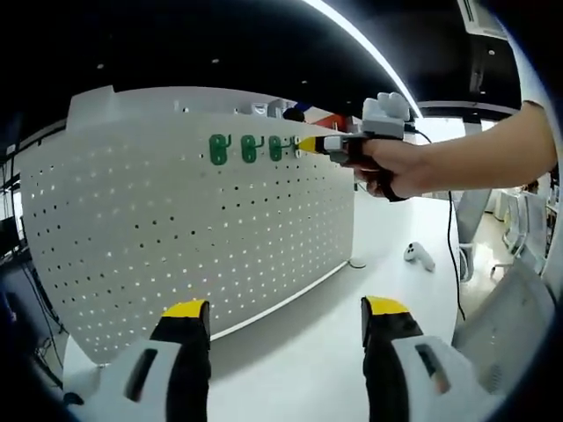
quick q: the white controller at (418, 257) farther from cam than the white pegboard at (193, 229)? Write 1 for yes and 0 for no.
1
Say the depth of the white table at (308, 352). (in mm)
243 mm.
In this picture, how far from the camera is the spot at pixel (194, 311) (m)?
0.086 m.
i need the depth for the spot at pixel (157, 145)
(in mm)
185 mm.
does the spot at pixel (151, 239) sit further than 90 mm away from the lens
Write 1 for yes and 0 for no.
1
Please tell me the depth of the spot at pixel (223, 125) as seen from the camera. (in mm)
238 mm.
